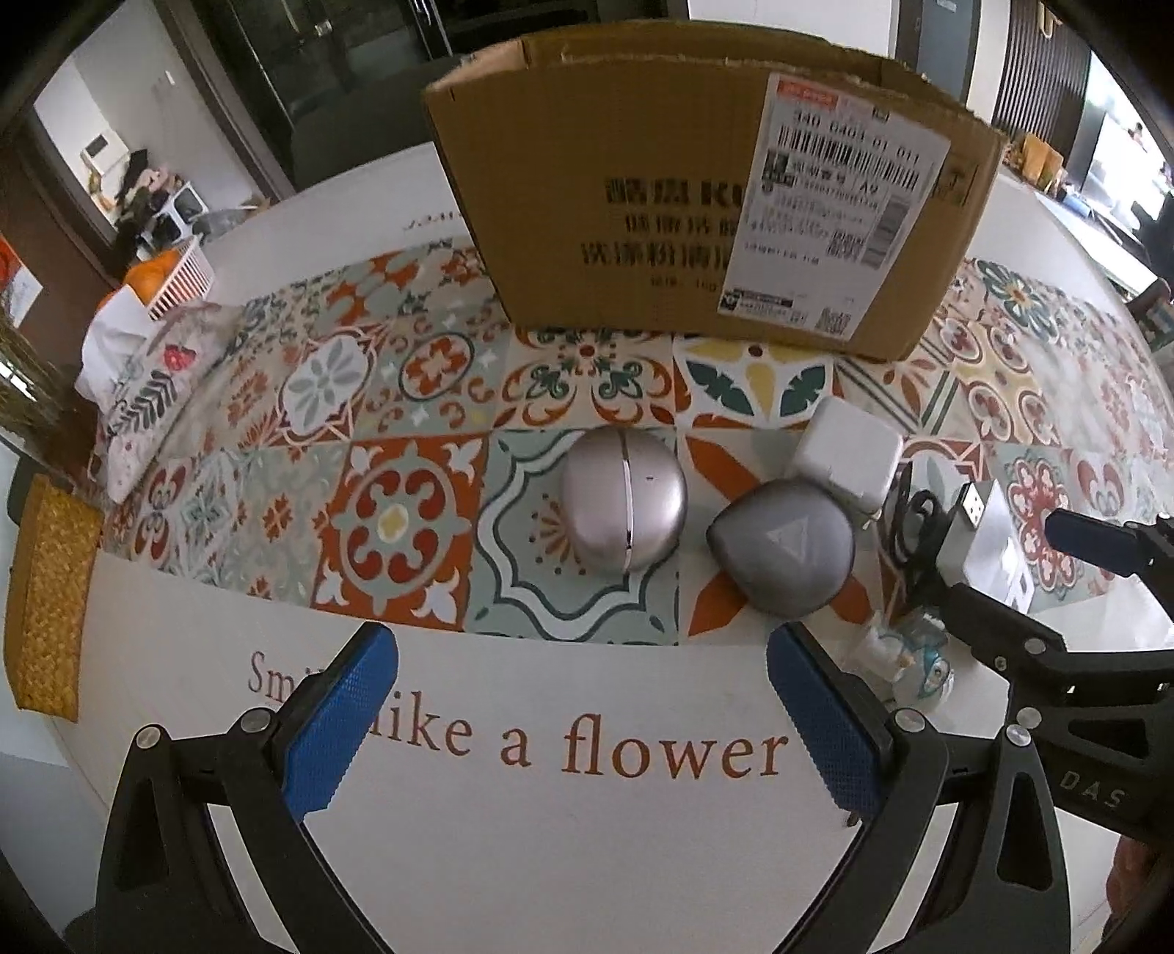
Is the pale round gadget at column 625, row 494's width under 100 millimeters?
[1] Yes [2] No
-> [1]
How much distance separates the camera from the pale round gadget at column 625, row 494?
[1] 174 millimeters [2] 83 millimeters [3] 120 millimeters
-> [1]
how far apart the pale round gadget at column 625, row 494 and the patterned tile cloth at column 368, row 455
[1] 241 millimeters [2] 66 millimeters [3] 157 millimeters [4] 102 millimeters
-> [3]
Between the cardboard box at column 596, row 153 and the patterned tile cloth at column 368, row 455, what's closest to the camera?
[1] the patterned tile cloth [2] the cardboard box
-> [2]
